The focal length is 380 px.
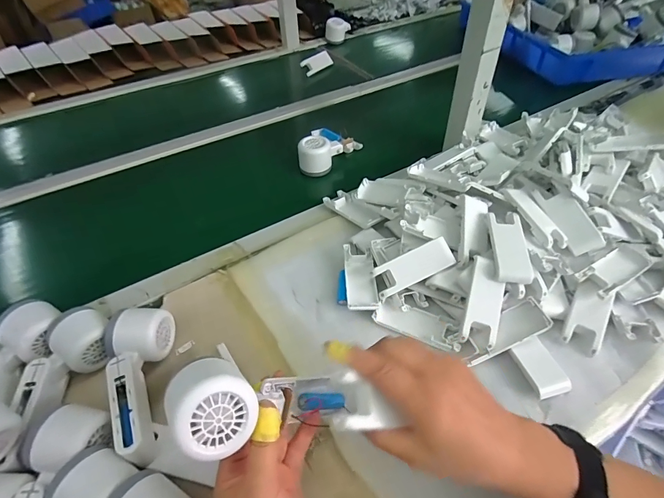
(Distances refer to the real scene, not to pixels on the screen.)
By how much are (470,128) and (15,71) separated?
3.251ft

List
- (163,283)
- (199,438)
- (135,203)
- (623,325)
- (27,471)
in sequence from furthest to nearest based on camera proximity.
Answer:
(135,203) → (163,283) → (623,325) → (27,471) → (199,438)

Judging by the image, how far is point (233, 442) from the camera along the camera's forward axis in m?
0.258

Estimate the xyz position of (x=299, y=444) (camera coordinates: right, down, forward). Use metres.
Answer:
(-0.028, 0.167, 0.322)

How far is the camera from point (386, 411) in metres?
0.261

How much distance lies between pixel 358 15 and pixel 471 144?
0.806 m

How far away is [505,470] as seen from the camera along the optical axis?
0.800ft

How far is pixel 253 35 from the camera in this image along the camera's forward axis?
3.363ft

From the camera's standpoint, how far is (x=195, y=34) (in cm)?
98.3

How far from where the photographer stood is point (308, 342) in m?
0.444

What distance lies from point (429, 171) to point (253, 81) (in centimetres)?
72.9

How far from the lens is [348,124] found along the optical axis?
2.951ft

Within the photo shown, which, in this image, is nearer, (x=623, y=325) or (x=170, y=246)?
(x=623, y=325)

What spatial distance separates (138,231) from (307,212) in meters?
0.458

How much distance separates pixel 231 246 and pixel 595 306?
1.535ft

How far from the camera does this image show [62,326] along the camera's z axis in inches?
15.81

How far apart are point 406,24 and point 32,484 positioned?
4.373ft

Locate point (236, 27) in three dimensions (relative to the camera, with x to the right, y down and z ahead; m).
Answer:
(-0.258, -0.595, 1.013)

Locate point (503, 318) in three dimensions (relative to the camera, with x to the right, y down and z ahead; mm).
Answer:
(195, 79, 427)

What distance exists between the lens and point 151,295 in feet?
1.615

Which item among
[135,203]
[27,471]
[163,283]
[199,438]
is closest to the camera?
[199,438]

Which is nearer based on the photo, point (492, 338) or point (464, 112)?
point (492, 338)

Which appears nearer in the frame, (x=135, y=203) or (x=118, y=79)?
(x=135, y=203)
